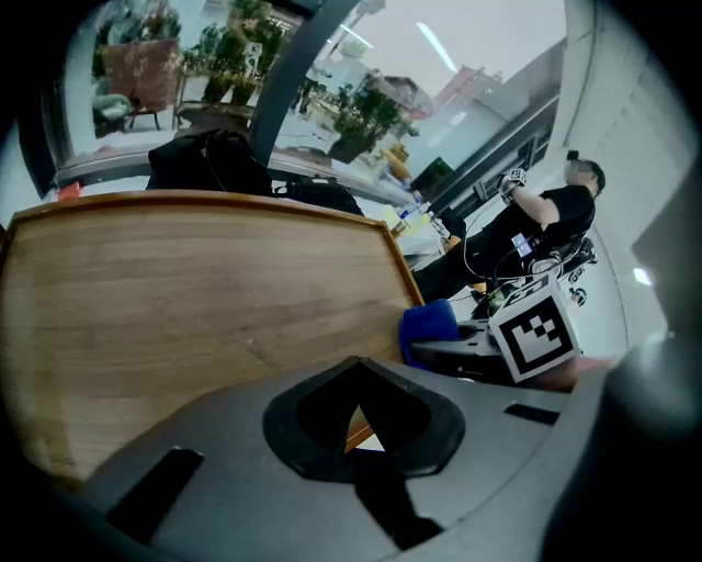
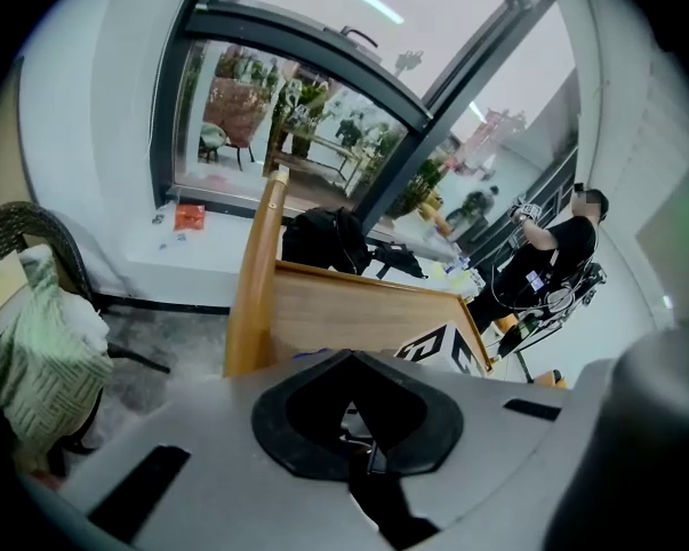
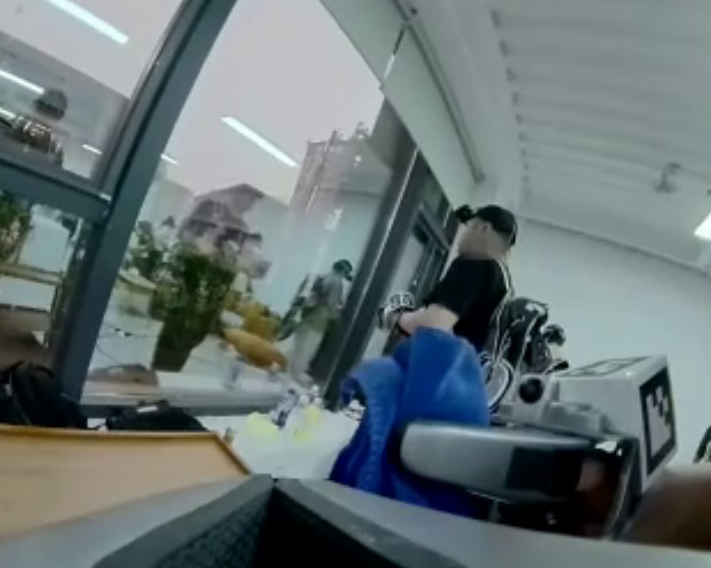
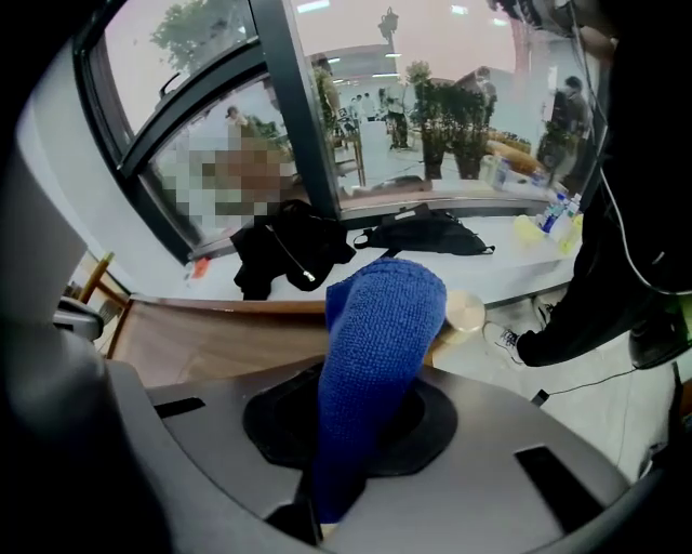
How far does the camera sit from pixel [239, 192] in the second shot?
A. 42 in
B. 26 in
B. 26 in
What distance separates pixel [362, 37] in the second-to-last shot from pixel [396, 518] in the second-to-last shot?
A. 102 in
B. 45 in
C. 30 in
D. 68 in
D. 68 in
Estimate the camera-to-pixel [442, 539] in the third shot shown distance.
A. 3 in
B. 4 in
A. 3 in
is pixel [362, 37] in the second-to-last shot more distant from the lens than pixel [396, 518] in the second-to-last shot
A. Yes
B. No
A. Yes
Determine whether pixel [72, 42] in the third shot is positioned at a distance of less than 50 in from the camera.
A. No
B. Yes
B. Yes
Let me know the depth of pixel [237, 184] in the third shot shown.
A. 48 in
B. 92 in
A. 48 in
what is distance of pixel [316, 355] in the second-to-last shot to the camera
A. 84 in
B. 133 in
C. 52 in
A. 84 in
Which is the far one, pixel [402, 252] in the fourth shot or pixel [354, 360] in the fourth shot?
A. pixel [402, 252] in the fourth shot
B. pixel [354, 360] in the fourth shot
A. pixel [402, 252] in the fourth shot
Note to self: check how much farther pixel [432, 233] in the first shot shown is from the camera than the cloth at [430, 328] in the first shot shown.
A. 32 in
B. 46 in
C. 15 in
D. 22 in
B. 46 in
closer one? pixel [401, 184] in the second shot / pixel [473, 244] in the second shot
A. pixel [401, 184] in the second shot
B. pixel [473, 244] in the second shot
A. pixel [401, 184] in the second shot
